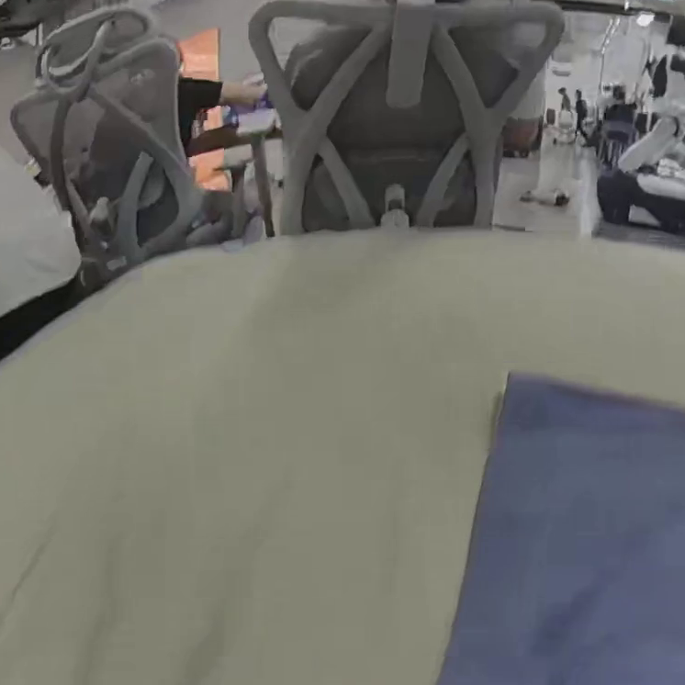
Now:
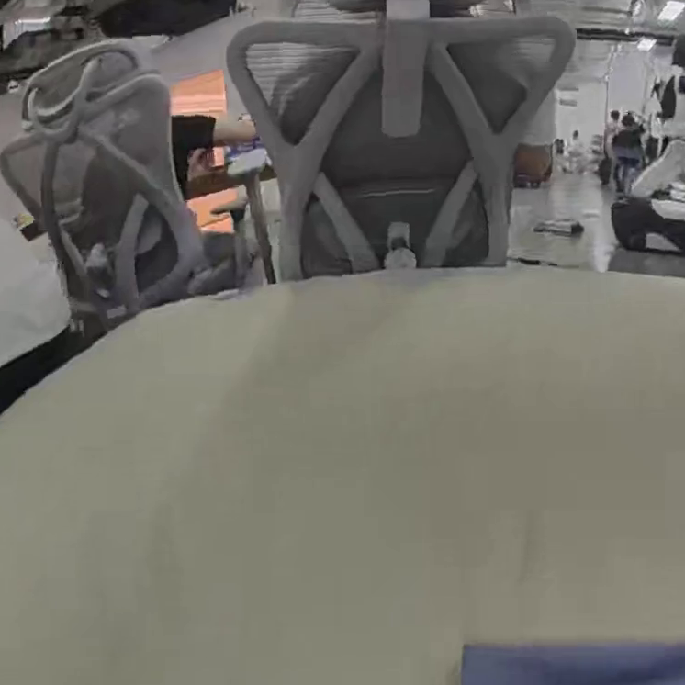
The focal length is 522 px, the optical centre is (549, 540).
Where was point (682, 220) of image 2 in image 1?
[667, 196]
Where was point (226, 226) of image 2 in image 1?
[225, 184]
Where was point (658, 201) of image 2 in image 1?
[644, 176]
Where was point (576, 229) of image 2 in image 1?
[561, 199]
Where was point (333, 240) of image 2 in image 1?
[334, 199]
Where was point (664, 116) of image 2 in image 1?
[655, 93]
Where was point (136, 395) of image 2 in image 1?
[157, 327]
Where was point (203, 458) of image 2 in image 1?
[230, 372]
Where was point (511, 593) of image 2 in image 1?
[484, 458]
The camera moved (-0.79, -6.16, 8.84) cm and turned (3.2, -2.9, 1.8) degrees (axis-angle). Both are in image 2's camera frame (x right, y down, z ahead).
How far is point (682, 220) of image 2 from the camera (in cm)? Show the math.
In image 1: (667, 196)
Lens distortion: too large to triangulate
Depth: about 284.5 cm
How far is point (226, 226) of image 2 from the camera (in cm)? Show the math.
In image 1: (225, 184)
Lens distortion: too large to triangulate
Depth: about 114.1 cm
